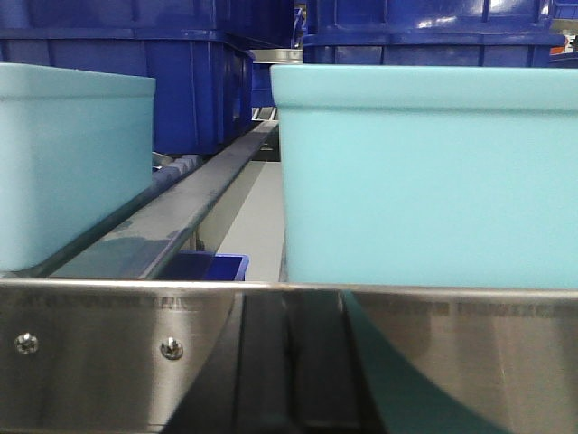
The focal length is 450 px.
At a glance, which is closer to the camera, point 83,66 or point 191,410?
point 191,410

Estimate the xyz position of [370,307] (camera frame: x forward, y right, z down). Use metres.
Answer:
(0.223, 0.041, 0.053)

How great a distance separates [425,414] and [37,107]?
0.255m

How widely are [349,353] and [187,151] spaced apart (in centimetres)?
55.3

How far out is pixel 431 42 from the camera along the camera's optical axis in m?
0.625

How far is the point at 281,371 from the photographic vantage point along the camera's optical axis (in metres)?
0.083

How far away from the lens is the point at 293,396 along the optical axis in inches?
3.07

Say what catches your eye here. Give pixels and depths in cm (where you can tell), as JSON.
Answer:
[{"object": "grey divider strip", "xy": [171, 218]}, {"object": "stainless steel rail", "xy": [108, 353], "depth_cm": 20.4}]

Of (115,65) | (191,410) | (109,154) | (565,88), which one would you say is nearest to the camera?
(191,410)

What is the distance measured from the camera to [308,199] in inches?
9.07

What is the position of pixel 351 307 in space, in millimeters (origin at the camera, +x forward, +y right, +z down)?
(103, 15, 24)

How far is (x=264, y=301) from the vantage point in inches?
4.13

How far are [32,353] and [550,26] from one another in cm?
69.9

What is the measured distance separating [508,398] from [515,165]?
4.48 inches

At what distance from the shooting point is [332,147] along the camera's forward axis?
215 millimetres

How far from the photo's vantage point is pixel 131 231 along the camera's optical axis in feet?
1.014

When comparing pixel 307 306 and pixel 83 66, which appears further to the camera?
pixel 83 66

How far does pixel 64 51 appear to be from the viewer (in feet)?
1.935
